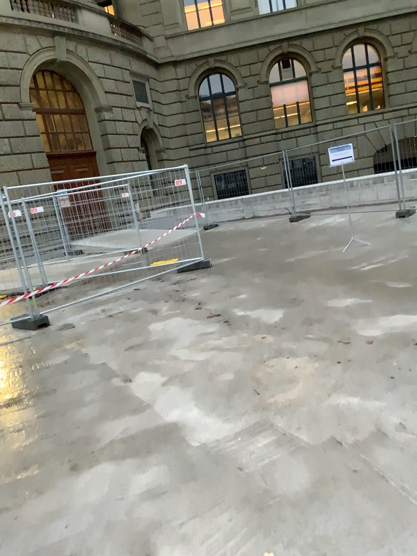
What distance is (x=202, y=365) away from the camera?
12.9 ft

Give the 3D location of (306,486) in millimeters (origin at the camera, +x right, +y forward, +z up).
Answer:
(464, 2164, -1008)

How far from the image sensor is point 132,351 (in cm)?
458

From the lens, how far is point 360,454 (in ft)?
7.65

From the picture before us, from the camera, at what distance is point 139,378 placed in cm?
388

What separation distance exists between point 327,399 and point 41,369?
9.45ft

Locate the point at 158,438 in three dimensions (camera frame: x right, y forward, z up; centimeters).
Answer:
(-30, 284, -103)

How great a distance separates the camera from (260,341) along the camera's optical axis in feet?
14.1

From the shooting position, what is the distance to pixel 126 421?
3148 millimetres

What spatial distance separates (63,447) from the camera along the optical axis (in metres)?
2.95

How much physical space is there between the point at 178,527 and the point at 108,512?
396 mm

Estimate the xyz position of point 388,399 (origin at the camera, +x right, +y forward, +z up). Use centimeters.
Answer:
(110, 280, -77)

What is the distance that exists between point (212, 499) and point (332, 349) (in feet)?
6.30

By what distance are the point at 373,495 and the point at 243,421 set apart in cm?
99

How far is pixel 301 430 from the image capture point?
8.72 feet

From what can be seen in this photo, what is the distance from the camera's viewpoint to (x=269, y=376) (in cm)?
349

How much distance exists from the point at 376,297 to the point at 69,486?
366 centimetres
